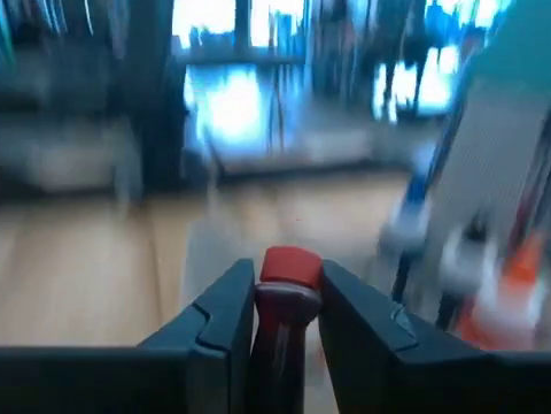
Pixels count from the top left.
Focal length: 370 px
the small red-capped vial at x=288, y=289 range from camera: 8.7 cm.
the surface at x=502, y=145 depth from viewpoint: 29.1 cm.
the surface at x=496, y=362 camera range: 3.8 cm.
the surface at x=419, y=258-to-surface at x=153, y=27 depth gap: 12.4 cm.
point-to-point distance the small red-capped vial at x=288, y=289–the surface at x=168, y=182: 39.4 cm.
